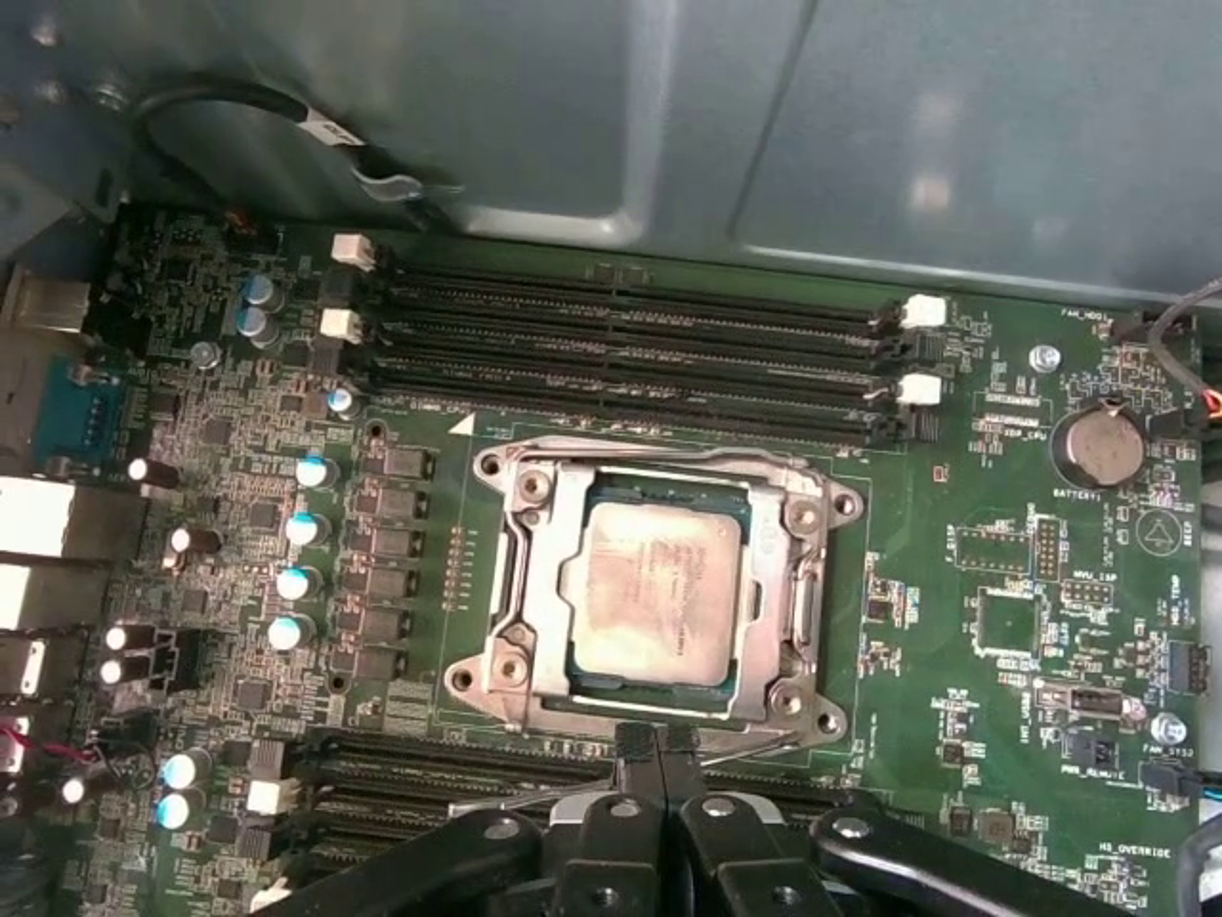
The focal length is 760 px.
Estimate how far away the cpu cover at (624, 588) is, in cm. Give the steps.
Actual size ≈ 8.3 cm
Endpoints: (495, 578), (821, 605)
Apparent size = sqrt((821 - 495)^2 + (605 - 578)^2) = 327 px
Depth = focal length * actual size / apparent size = 760 * 8.3 / 327 = 19.3 cm
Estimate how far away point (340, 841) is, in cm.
18.6
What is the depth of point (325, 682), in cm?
19.4
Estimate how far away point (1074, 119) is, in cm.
13.7
